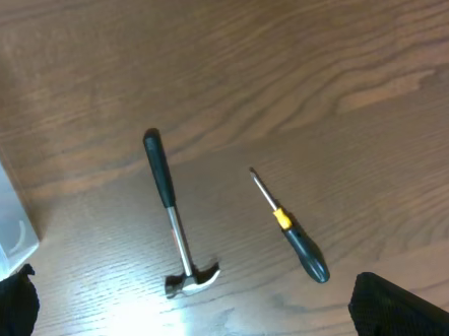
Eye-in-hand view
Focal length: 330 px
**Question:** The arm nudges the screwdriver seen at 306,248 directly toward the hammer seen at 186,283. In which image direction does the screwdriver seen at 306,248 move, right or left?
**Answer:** left

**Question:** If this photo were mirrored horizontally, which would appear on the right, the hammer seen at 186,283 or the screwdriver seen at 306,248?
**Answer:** the hammer

